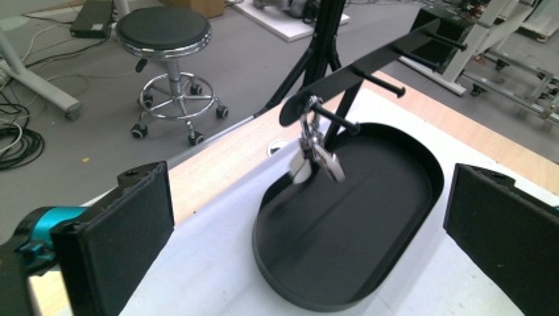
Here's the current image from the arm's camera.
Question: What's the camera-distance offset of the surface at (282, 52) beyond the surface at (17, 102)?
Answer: Something like 61.5 centimetres.

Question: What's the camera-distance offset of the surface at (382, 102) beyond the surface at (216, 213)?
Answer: Something like 19.8 centimetres.

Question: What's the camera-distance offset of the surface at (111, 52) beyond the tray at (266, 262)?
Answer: Something like 130.5 centimetres.

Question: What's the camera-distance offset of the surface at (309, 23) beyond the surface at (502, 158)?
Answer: Something like 168.7 centimetres.

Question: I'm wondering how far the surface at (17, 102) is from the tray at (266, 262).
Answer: That's roughly 154.4 centimetres.

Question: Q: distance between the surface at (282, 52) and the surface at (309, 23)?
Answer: About 49.9 centimetres apart.

